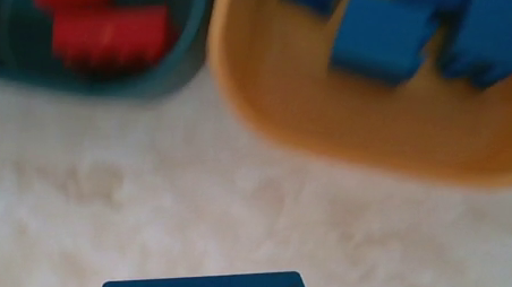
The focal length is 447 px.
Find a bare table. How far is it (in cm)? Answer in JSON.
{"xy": [197, 217], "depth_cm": 26.4}
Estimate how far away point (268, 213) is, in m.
0.257
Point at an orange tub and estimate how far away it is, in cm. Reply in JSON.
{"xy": [367, 141], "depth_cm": 24.3}
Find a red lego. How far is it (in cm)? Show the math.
Pixel: (111, 35)
Edge pixels: (109, 7), (112, 65)
Span in pixels = √((112 − 109)² + (65 − 7)²) = 58 px
Actual span ≈ 3.0 cm
Depth = focal length × actual span ÷ span in pixels = 447 × 3.0 ÷ 58 = 23.1 cm
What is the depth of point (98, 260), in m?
0.274
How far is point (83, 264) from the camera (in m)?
0.276
